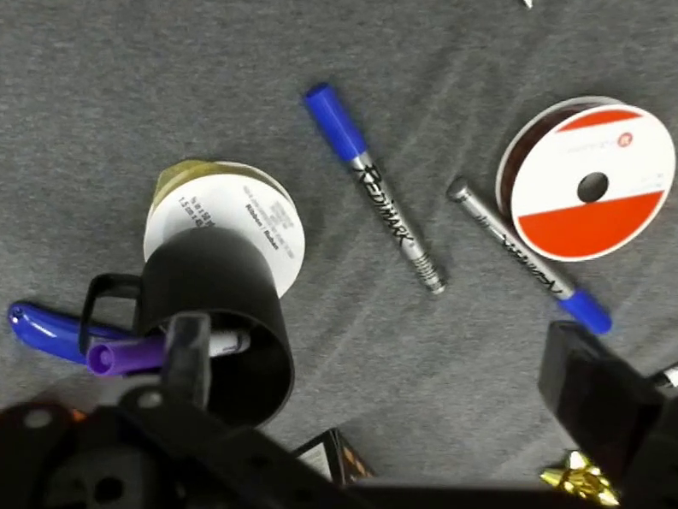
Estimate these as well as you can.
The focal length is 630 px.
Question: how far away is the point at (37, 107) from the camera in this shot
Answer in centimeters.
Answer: 34.8 cm.

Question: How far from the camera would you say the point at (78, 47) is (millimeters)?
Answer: 339 mm.

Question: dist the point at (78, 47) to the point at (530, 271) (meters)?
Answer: 0.331 m.

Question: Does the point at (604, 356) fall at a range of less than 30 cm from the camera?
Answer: Yes.

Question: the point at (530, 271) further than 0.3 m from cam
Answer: Yes.

